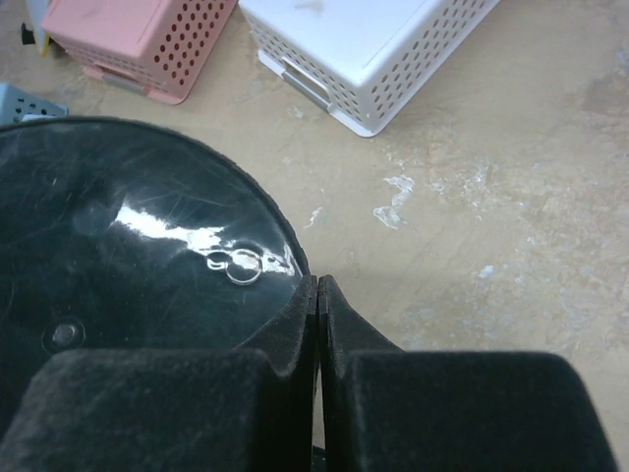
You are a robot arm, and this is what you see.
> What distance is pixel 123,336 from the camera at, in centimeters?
~18 centimeters.
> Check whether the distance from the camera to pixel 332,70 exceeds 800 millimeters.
No.
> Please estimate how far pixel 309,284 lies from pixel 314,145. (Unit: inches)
~14 inches.
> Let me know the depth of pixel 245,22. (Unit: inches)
~20 inches.
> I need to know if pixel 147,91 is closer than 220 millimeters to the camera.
No.
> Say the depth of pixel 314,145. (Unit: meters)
~0.45 meters.
